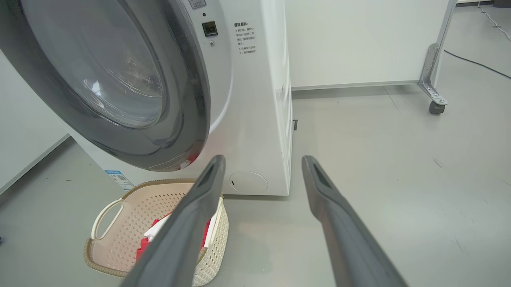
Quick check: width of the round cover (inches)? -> 4.3 in
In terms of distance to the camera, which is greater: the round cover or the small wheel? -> the small wheel
